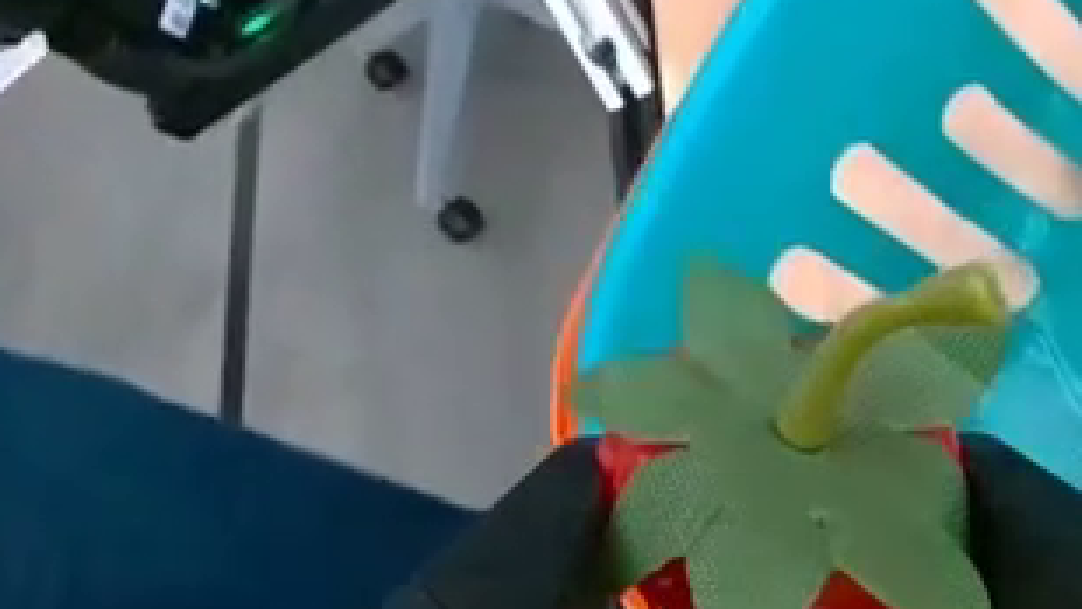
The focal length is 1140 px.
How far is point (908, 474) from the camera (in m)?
0.091
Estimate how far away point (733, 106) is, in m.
0.223
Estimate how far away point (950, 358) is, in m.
0.092
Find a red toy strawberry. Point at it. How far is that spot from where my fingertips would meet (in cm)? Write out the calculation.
Where the fingertips would meet: at (791, 486), depth ≈ 10.9 cm
Red toy strawberry: at (782, 467), depth ≈ 9.1 cm
Forward = object depth - fingertip depth = 9.1 - 10.9 = -1.8 cm
Right of the fingertips ≈ -0.2 cm
Down from the fingertips ≈ -0.5 cm
Straight-line distance = √(forward² + right² + down²) = √((-1.8)² + (-0.2)² + (-0.5)²) = 1.9 cm
